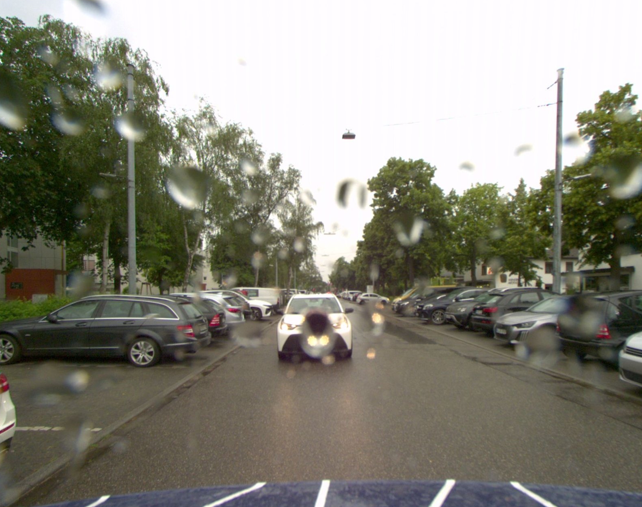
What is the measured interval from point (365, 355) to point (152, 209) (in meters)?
14.7

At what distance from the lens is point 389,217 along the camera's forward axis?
35353 millimetres

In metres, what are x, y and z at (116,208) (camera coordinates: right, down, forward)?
(-9.90, -2.06, 18.38)

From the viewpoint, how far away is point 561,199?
17.9 m

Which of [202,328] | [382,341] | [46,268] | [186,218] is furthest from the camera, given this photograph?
[46,268]

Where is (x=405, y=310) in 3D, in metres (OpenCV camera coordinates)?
(5.32, 3.61, 22.73)

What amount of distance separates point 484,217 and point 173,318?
32.2m

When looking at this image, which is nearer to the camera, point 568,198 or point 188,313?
point 188,313

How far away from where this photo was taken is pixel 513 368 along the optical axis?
7953 millimetres

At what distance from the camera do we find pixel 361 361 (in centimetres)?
853

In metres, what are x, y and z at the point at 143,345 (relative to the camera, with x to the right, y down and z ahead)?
(-3.56, 1.87, 7.28)

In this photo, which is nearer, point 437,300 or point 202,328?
point 202,328

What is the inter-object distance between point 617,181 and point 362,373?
16384mm

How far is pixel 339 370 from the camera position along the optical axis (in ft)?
24.9

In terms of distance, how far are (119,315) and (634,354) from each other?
9.04 m

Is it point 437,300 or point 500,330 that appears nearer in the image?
point 500,330

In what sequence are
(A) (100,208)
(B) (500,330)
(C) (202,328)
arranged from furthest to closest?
(A) (100,208)
(B) (500,330)
(C) (202,328)

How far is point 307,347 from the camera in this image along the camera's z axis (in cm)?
766

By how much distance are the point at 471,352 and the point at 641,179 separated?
1200 centimetres

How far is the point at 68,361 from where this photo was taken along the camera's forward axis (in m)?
7.24

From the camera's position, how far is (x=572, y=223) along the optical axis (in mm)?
16925

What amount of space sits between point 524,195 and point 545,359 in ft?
70.6

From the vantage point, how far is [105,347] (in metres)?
7.25
